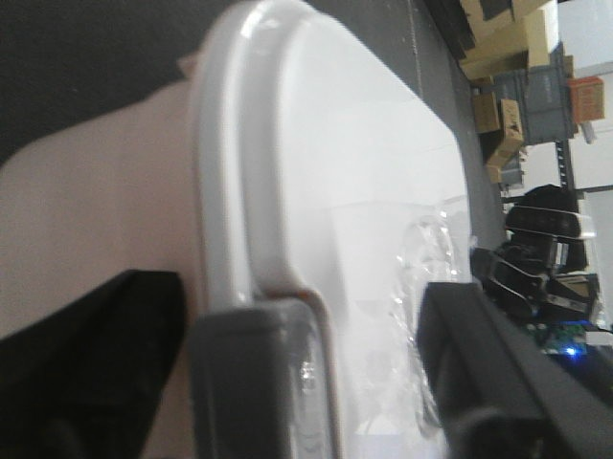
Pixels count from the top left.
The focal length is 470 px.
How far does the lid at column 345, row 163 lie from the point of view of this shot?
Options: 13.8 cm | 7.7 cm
13.8 cm
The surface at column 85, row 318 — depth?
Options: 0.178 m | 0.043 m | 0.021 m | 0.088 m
0.088 m
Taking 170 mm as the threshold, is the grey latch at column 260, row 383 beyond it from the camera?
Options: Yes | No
No
